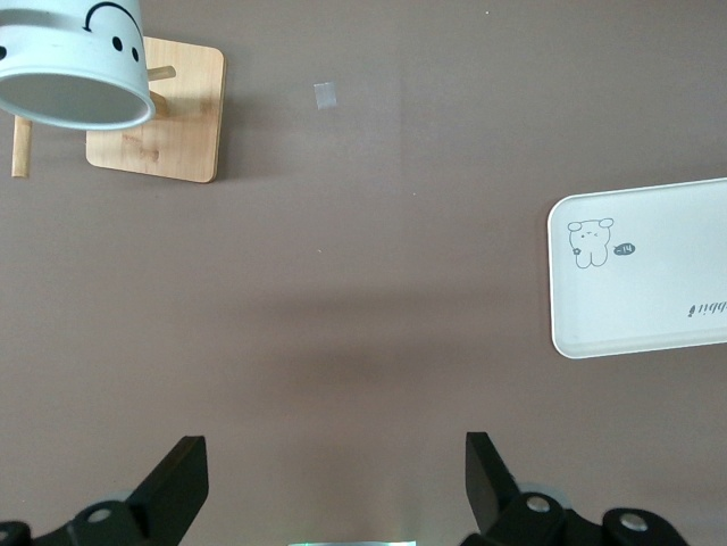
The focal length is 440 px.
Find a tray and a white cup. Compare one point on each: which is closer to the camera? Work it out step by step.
Tray: at (640, 255), depth ≈ 57.3 cm
White cup: at (72, 56), depth ≈ 26.1 cm
Depths: 26.1 < 57.3
Closer to the camera: white cup
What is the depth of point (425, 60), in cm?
53.3
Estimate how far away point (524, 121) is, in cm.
54.6
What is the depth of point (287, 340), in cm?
59.6
